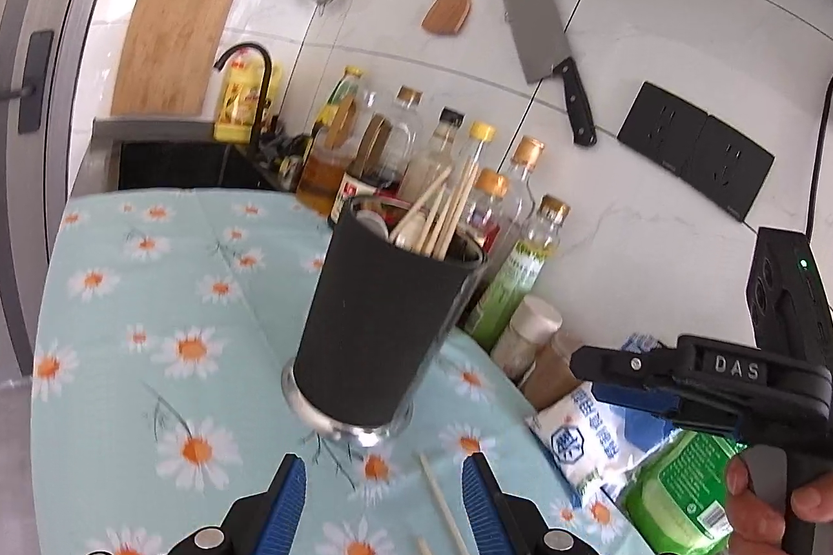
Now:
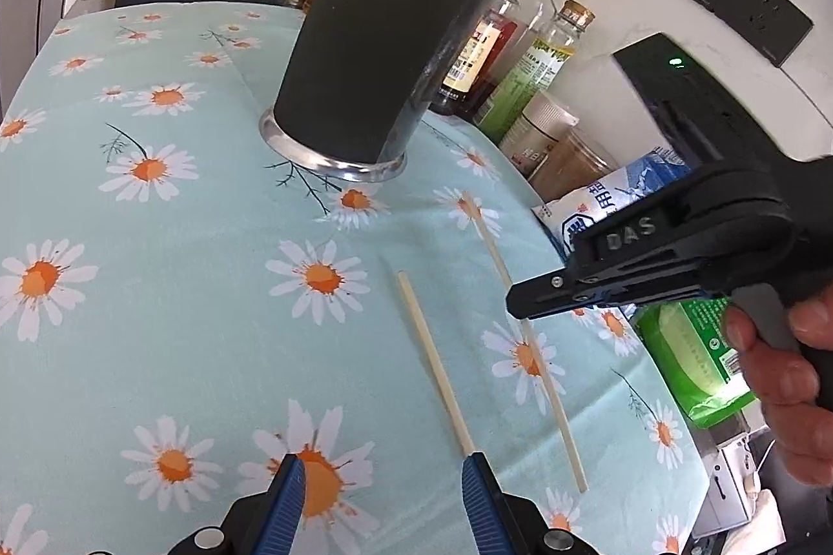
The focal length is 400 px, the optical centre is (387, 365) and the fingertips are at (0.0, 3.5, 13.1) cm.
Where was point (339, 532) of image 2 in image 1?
out of view
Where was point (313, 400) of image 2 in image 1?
out of view
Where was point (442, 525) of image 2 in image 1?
out of view
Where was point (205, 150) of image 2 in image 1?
[240, 425]
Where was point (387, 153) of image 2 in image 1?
[398, 414]
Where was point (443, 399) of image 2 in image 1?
out of view
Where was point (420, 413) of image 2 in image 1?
out of view
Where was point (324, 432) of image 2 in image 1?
out of view
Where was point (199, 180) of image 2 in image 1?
[244, 464]
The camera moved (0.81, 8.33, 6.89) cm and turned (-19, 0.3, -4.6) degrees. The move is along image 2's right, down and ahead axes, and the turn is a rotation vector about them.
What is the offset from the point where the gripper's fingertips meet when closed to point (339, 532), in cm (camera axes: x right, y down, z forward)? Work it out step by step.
Match in image 1: out of view, so can't triangulate
Depth ≈ 14.6 cm
Right of the camera ≈ -1.8 cm
Down from the camera ≈ 6.6 cm
Offset = (right, down, depth) − fingertips = (-1.8, 6.6, 14.6) − (0.0, 3.5, 13.1) = (-1.8, 3.1, 1.5) cm
Between the fingers? no
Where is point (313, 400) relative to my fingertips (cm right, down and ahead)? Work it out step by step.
Match in image 1: out of view, so can't triangulate
Depth ≈ 16.9 cm
Right of the camera = (x − centre x) × depth / focal length = (313 − 387) × 16.9 / 400 = -3.1 cm
Down from the camera = (y − centre y) × depth / focal length = (400 − 365) × 16.9 / 400 = 1.5 cm
Offset = (right, down, depth) − fingertips = (-3.1, 1.5, 16.9) − (0.0, 3.5, 13.1) = (-3.1, -2.0, 3.8) cm
Between the fingers? no
